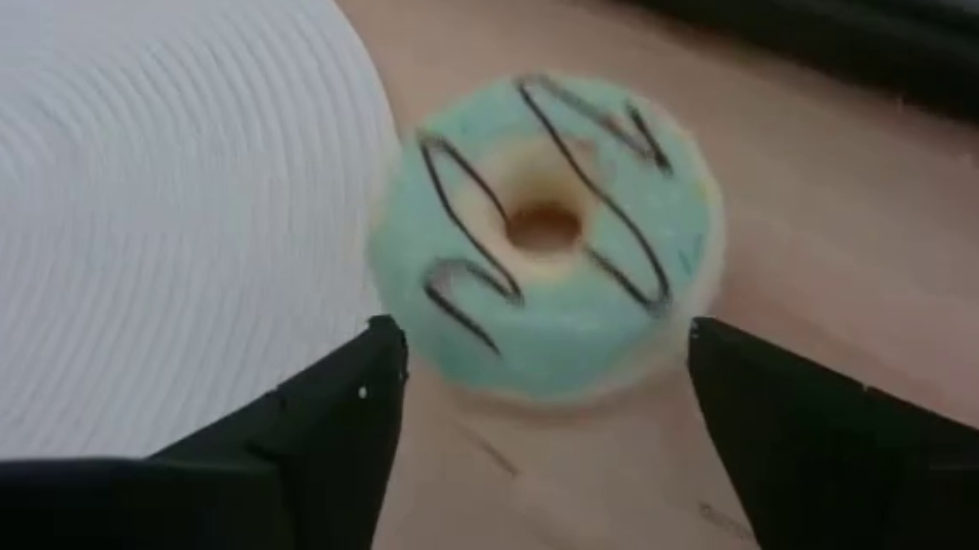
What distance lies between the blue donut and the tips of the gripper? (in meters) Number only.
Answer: 0.007
